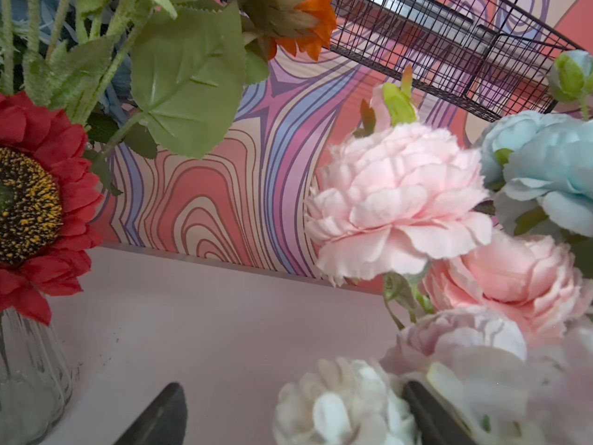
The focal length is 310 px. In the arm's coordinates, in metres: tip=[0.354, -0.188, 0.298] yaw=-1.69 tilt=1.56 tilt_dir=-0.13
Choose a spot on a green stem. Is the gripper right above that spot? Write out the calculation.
Green stem: pixel (36, 24)
Spot straight below the gripper: (290, 404)
Gap right in the image ≈ -0.138 m
Gap up in the image ≈ 0.102 m
Image right, in the arm's axes = (cos(yaw), sin(yaw)) = (cos(-1.69), sin(-1.69)) = (-0.119, -0.993)
Image up, in the arm's axes = (-sin(yaw), cos(yaw)) = (0.993, -0.119)
Move = gap right × image right + gap up × image up = -0.138 × (-0.119, -0.993) + 0.102 × (0.993, -0.119) = (0.118, 0.125) m
New position = tip + move = (0.354, -0.188) + (0.118, 0.125) = (0.472, -0.063) m
Distance to move = √(0.118² + 0.125²) = 0.172 m
Lined up (within 0.02 m)? 0.172 ≥ 0.02, so no
